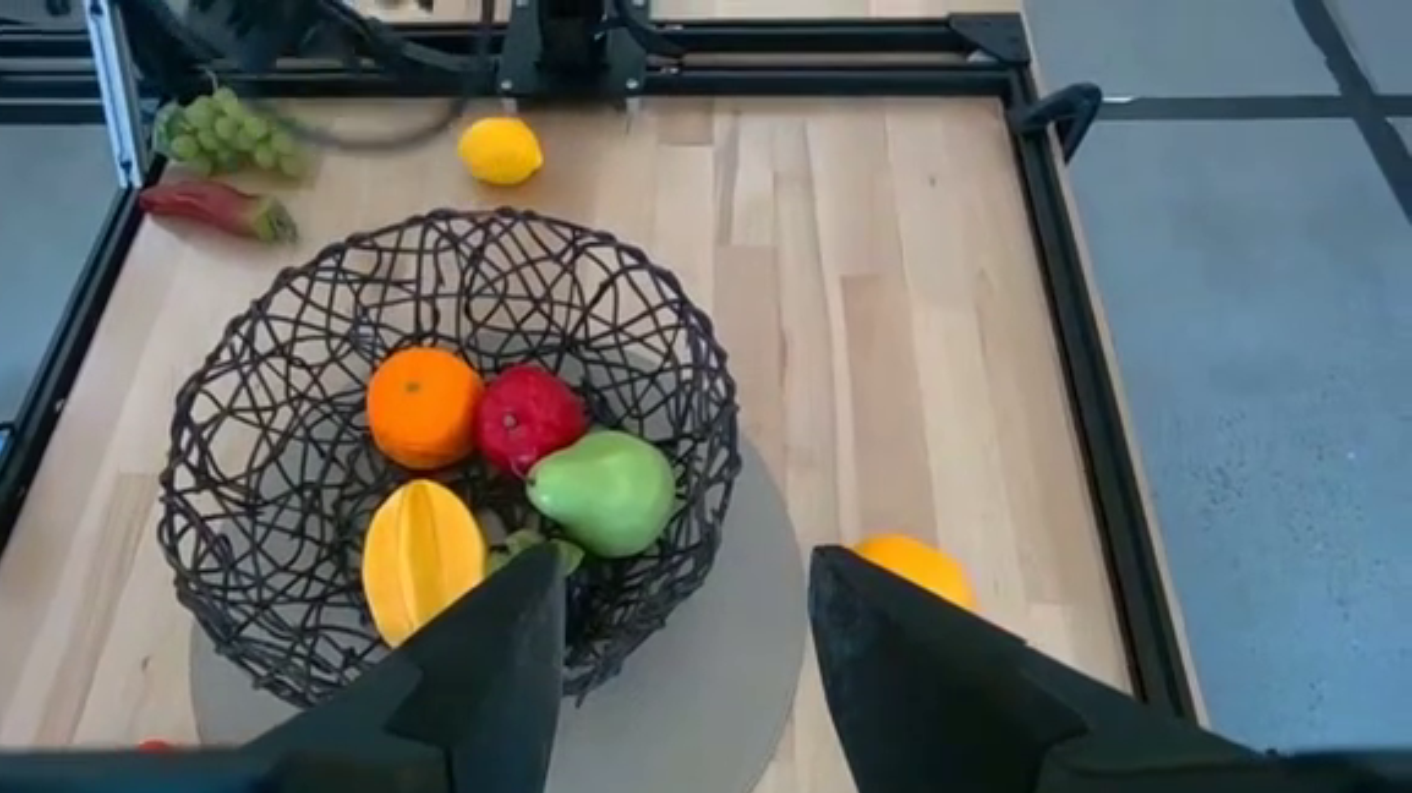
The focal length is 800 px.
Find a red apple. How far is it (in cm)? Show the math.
Position in the image: (534, 419)
Edge pixels: (482, 449), (566, 386)
Apparent span = sqrt((566 - 482)^2 + (449 - 386)^2) = 105 px
Real span: about 6.4 cm
Distance = focal length * real span / apparent span = 800 * 6.4 / 105 = 48.8 cm
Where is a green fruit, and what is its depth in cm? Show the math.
Position in the image: (605, 488)
Edge pixels: (563, 450), (661, 532)
Apparent span = sqrt((661 - 563)^2 + (532 - 450)^2) = 128 px
Real span: about 7.2 cm
Distance = focal length * real span / apparent span = 800 * 7.2 / 128 = 45.0 cm
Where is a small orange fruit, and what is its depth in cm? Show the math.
Position in the image: (424, 387)
Edge pixels: (368, 408), (475, 408)
Apparent span = 475 - 368 = 107 px
Real span: about 6.8 cm
Distance = focal length * real span / apparent span = 800 * 6.8 / 107 = 50.8 cm
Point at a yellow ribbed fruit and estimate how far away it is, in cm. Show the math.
Position in the image: (424, 547)
Edge pixels: (365, 593), (470, 512)
Apparent span = sqrt((470 - 365)^2 + (593 - 512)^2) = 133 px
Real span: about 7.4 cm
Distance = focal length * real span / apparent span = 800 * 7.4 / 133 = 44.5 cm
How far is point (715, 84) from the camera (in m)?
0.69
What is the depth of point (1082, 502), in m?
0.51
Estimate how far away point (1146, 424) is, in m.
1.34
